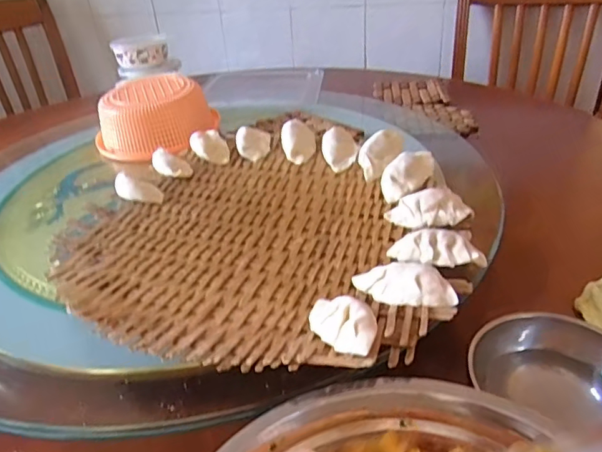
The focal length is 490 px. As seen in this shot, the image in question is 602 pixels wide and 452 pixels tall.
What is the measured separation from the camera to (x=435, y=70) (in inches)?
52.54

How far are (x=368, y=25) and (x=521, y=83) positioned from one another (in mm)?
426

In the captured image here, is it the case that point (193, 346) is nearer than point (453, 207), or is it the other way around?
point (193, 346)

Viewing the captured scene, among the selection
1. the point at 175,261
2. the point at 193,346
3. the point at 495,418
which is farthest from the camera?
the point at 175,261

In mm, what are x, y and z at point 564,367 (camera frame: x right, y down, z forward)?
(181, 97, 334)

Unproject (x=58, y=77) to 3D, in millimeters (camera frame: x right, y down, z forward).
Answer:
(-738, -451, 1478)

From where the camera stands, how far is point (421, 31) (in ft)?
4.28

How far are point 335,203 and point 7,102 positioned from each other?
131.3cm

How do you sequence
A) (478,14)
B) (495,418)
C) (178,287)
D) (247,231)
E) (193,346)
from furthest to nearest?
1. (478,14)
2. (247,231)
3. (178,287)
4. (193,346)
5. (495,418)

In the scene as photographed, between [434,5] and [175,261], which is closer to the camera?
[175,261]

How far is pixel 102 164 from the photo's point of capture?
648 mm

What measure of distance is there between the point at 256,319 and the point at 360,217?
7.05 inches

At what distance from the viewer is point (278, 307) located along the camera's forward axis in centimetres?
35.9

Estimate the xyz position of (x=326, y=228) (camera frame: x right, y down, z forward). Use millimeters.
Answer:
(24, 2, 468)

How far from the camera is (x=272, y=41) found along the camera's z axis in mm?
1399

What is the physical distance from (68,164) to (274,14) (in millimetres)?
915

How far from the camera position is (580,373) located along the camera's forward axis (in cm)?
33.1

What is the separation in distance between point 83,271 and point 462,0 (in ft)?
3.78

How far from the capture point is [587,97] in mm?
1316

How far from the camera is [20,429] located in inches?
12.05

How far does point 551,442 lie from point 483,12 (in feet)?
3.86

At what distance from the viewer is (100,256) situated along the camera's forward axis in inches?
16.92

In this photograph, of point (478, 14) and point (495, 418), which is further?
point (478, 14)
